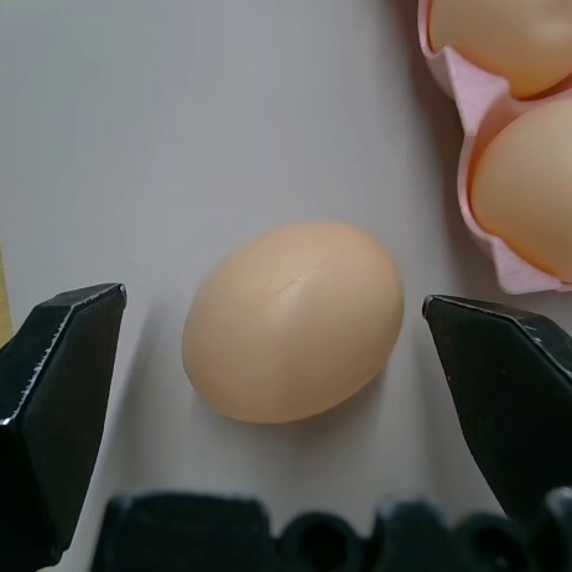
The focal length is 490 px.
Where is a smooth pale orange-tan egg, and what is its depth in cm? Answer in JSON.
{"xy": [292, 325], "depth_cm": 9.2}
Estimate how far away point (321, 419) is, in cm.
11.3
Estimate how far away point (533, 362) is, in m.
0.068
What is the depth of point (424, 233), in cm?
12.9
